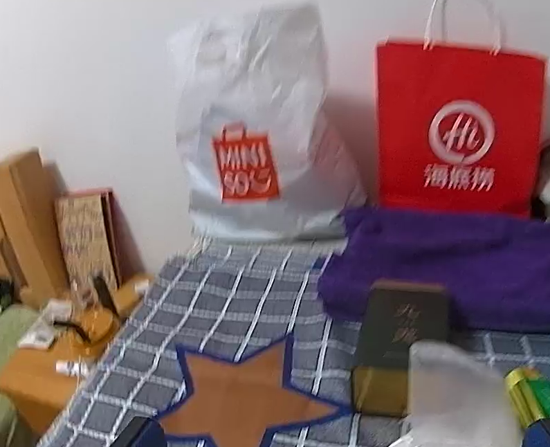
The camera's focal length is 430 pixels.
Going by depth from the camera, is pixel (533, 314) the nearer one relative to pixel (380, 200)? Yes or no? yes
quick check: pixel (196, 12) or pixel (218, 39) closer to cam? pixel (218, 39)
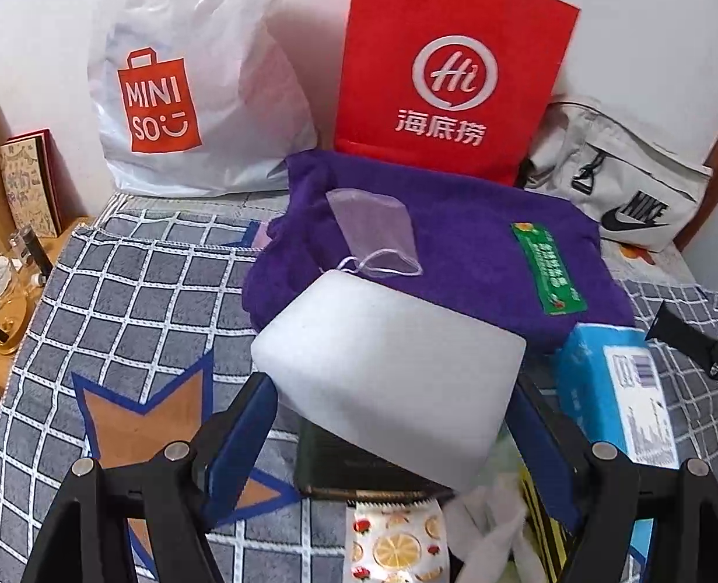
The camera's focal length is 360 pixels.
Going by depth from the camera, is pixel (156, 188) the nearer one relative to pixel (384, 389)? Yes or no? no
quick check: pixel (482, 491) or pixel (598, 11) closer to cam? pixel (482, 491)
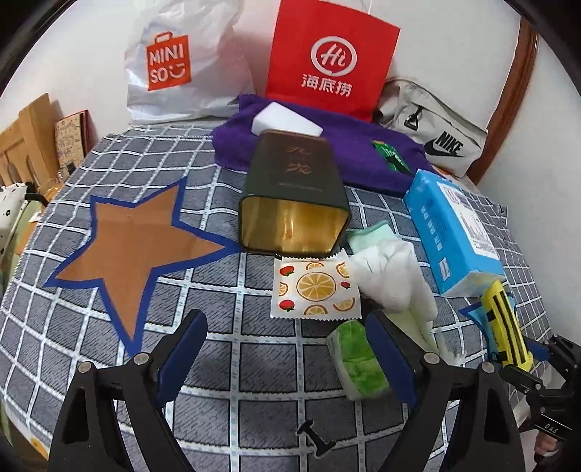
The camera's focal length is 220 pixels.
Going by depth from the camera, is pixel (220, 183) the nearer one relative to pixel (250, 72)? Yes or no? yes
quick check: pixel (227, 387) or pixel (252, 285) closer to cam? pixel (227, 387)
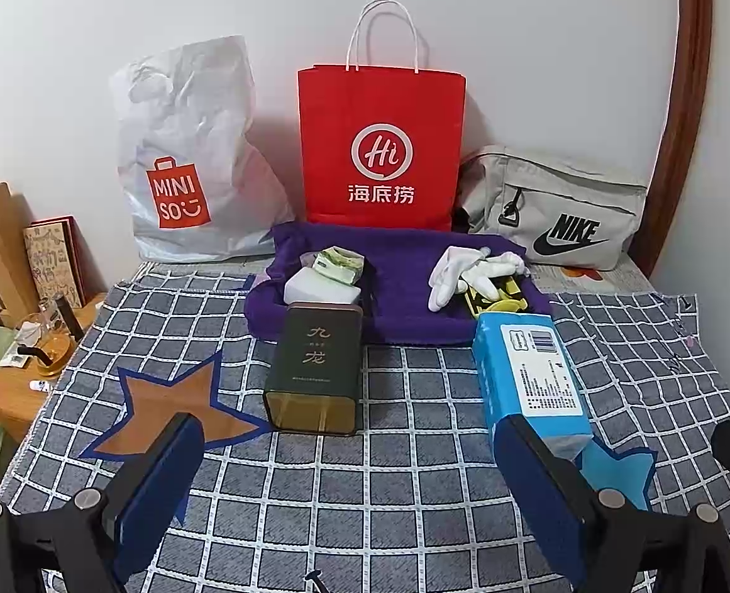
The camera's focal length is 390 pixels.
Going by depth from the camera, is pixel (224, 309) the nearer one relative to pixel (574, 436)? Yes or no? no
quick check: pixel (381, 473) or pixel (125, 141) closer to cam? pixel (381, 473)
